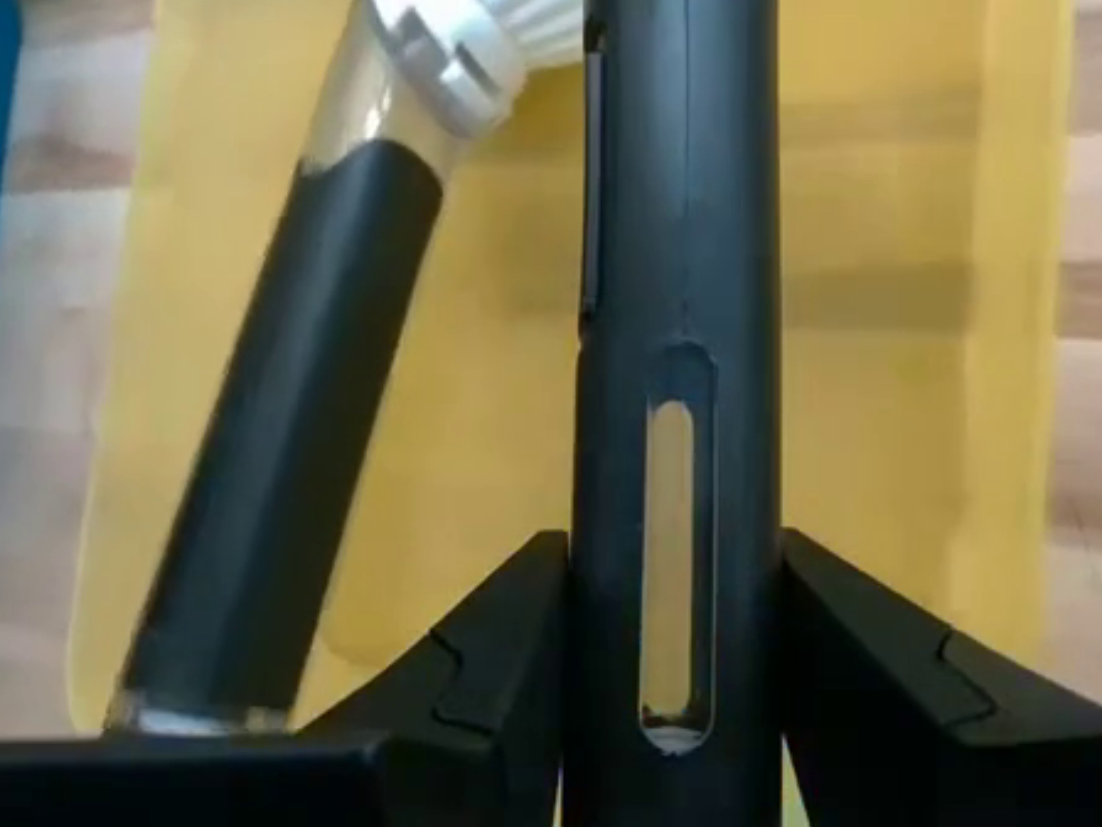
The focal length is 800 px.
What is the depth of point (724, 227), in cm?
9.7
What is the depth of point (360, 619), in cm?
22.6
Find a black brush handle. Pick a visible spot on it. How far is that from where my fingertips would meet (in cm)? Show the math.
Where the fingertips would meet: at (678, 559), depth ≈ 10.9 cm
Black brush handle: at (677, 350), depth ≈ 9.3 cm
Ahead = object depth − fingertip depth = 9.3 − 10.9 = -1.6 cm
Right of the fingertips ≈ -0.2 cm
Down from the fingertips ≈ -2.7 cm
Straight-line distance = √(ahead² + right² + down²) = √((-1.6)² + (-0.2)² + (-2.7)²) = 3.1 cm
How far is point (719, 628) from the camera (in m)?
0.087
